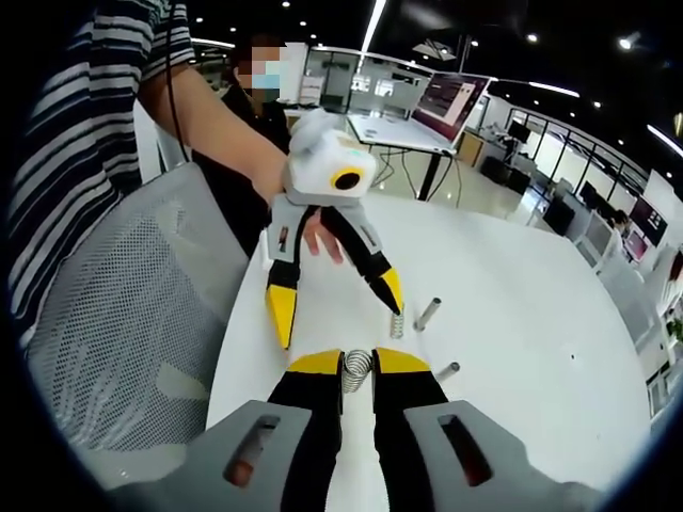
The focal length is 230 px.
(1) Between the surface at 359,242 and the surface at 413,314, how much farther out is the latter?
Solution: Around 63 mm
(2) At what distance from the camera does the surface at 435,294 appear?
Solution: Around 332 mm
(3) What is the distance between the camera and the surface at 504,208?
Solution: Around 3005 mm
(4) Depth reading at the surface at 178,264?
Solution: Around 194 mm
